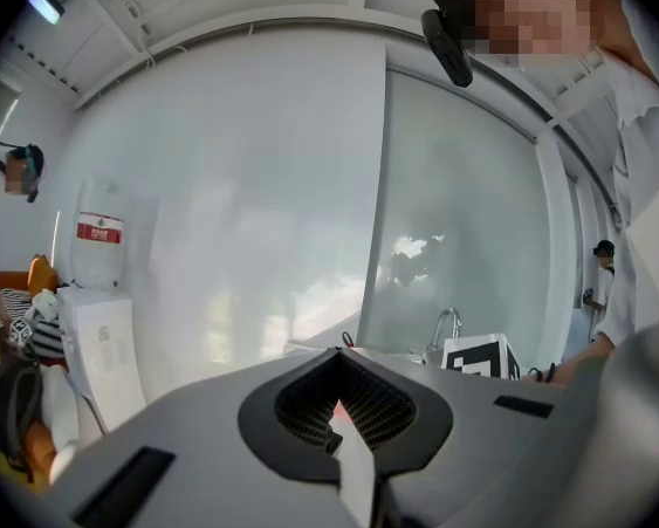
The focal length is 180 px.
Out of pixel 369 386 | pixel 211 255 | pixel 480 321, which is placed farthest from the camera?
pixel 480 321

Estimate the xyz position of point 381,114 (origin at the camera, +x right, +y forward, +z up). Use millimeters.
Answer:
(234, 654, 696)

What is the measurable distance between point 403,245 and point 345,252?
13.14 inches

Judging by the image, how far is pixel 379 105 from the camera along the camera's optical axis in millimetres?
657

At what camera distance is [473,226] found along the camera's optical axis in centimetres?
80.2

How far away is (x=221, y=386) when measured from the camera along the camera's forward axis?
6.2cm

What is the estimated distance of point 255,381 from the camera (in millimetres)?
70

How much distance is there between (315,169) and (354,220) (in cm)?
25.3

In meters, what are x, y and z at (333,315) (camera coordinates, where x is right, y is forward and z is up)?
(0.012, 0.606, -0.181)

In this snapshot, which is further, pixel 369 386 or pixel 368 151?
pixel 368 151

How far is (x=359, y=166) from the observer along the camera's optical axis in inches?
25.08

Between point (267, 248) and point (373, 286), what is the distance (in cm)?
47.2

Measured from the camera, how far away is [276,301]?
0.605 m

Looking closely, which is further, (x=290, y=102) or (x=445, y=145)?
(x=445, y=145)

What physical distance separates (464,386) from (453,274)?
926 mm

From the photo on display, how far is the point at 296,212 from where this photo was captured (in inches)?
24.47

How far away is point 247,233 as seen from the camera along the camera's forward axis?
2.015 feet

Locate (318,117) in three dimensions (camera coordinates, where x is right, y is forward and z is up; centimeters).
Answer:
(-5.0, 64.4, 64.2)

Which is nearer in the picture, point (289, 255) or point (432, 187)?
point (289, 255)

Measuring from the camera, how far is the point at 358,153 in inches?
25.19

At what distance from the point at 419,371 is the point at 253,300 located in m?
0.623

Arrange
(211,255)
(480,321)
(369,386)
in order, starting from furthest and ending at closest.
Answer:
(480,321) → (211,255) → (369,386)

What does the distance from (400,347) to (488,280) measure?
63.8 cm
